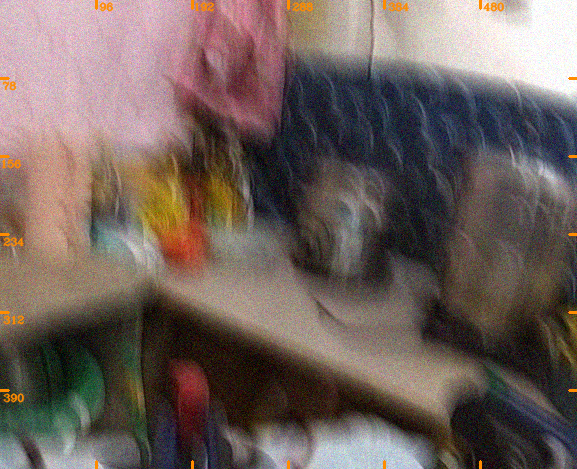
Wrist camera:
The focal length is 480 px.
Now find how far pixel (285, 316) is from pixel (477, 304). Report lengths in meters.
0.371 m

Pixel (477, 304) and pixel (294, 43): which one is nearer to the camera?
pixel (477, 304)

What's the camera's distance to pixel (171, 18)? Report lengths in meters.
1.277 m

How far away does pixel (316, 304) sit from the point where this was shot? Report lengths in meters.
0.983 m

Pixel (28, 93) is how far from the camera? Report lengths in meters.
0.940 m

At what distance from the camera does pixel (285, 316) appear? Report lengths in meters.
0.919 m

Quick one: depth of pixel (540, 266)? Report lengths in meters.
0.801 m

